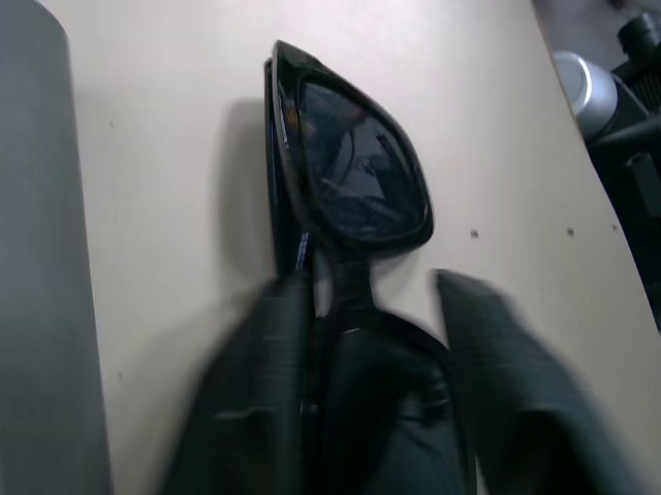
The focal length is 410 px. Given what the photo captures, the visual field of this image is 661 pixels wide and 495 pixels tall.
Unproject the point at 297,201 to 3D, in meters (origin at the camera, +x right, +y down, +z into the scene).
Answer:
(-0.007, -0.012, 0.097)

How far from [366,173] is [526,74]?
0.327 feet

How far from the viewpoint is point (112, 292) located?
94mm

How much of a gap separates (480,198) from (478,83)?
51 mm

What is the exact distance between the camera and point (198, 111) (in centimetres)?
11.8

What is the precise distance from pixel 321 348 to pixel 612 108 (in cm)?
38.9

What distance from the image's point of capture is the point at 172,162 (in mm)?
110

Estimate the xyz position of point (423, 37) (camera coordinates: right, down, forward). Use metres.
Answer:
(0.037, -0.082, 0.154)

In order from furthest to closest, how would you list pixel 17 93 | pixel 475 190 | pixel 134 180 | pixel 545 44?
pixel 545 44 > pixel 475 190 > pixel 134 180 > pixel 17 93

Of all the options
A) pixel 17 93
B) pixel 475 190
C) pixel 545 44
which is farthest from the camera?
pixel 545 44

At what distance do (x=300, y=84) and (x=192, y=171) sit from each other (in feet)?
0.122

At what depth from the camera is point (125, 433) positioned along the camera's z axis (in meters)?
0.083

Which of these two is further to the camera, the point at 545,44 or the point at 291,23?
the point at 545,44

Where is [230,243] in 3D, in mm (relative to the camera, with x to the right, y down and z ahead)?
(-25, -2, 107)

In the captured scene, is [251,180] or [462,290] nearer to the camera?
[462,290]

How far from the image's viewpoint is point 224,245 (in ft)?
0.348

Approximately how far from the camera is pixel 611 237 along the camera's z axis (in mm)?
138

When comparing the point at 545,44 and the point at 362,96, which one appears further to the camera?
the point at 545,44

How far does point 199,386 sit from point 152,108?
3.05 inches

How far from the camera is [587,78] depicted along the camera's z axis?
0.338m

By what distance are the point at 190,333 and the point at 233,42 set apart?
9.4cm

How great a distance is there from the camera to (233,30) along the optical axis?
0.433ft

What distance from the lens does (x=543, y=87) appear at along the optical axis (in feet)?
0.522
